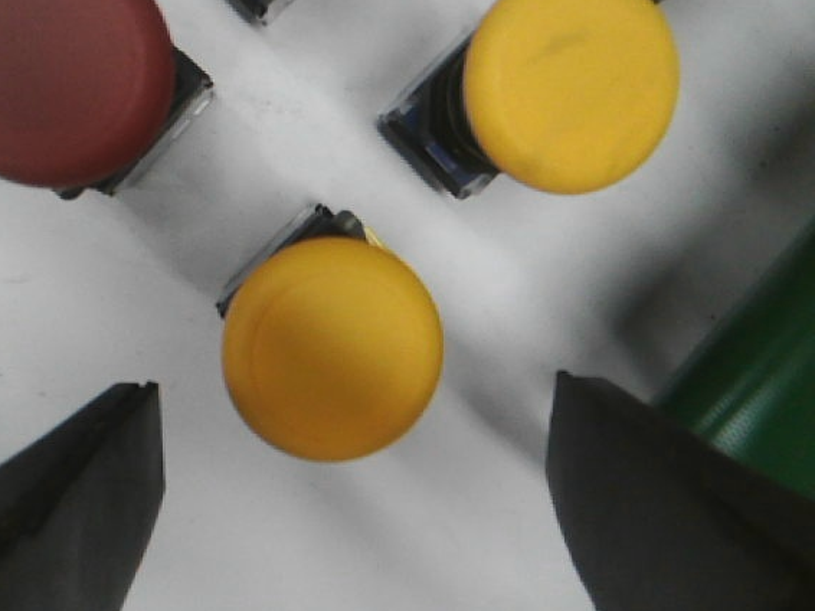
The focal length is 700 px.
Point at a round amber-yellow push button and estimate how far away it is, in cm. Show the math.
Position in the image: (333, 349)
Opposite edges: (249, 426), (407, 267)
Apparent span = √((407 − 249)² + (426 − 267)²) = 224 px
Real span ≈ 3.8 cm
Depth = focal length × real span / apparent span = 700 × 3.8 / 224 = 11.9 cm
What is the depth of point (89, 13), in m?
0.106
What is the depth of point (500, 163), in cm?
12.4
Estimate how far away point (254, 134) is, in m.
0.185
